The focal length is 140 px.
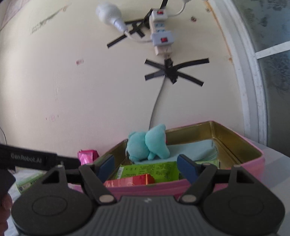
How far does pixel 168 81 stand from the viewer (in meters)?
0.443

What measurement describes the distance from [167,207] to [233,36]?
0.541 metres

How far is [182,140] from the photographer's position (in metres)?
0.423

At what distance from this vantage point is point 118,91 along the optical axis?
0.459m

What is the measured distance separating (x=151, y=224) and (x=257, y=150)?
0.601 feet

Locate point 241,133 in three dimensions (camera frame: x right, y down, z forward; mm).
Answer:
(370, 53, 442)

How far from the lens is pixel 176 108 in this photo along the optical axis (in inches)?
17.80

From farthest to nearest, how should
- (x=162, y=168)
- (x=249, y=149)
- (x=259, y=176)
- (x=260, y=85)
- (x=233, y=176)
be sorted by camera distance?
(x=260, y=85)
(x=162, y=168)
(x=249, y=149)
(x=259, y=176)
(x=233, y=176)

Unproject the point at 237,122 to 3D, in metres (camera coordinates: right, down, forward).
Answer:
(0.345, 0.011, 0.440)

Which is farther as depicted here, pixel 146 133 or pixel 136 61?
pixel 136 61

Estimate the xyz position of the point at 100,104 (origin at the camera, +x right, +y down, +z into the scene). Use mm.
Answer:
(-155, -48, 469)

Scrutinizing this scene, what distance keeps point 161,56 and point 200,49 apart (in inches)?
5.64

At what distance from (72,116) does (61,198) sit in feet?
1.630

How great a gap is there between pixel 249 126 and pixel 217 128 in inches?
7.52

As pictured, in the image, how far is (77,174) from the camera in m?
0.080

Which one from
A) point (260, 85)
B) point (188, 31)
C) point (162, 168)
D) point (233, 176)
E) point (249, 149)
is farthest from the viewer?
point (188, 31)

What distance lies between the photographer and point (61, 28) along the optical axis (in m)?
0.436

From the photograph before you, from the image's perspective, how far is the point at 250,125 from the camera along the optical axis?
0.401 meters

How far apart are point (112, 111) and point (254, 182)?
0.452 meters

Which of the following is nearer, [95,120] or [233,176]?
[233,176]

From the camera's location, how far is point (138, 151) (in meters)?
0.334

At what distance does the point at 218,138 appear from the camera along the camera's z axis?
36.0 cm

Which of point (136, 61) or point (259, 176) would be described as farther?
point (136, 61)
